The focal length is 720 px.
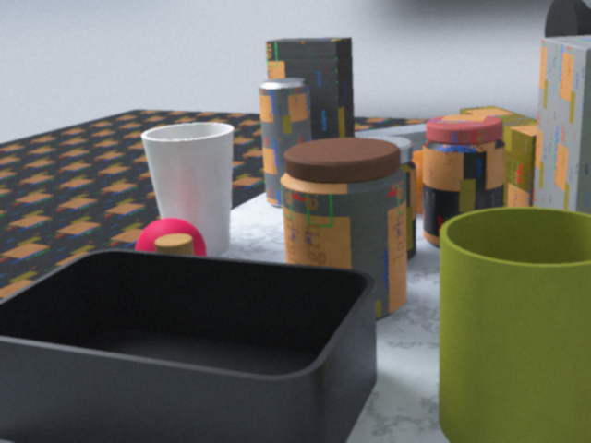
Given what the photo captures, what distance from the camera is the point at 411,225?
1.936 feet

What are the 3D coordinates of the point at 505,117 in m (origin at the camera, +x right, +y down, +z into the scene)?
(0.211, -0.105, 0.723)

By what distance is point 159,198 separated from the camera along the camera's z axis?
24.87 inches

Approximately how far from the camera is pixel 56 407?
368 mm

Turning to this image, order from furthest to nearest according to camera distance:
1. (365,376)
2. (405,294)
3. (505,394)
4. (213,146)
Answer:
(213,146) → (405,294) → (365,376) → (505,394)

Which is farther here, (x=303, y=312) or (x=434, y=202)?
(x=434, y=202)

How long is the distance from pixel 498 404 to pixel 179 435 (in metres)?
0.151

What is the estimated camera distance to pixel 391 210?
480 mm

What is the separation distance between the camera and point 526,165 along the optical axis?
65.2 centimetres

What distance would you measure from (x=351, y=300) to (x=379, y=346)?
2.02 inches

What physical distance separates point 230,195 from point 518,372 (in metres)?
0.370

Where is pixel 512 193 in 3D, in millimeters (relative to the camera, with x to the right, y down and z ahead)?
(207, -27, 687)

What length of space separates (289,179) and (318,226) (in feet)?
0.133

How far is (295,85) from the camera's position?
73.5 centimetres

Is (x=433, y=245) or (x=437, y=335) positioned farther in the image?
(x=433, y=245)

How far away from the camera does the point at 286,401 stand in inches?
12.55

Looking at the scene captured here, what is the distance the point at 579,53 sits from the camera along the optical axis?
0.401 metres
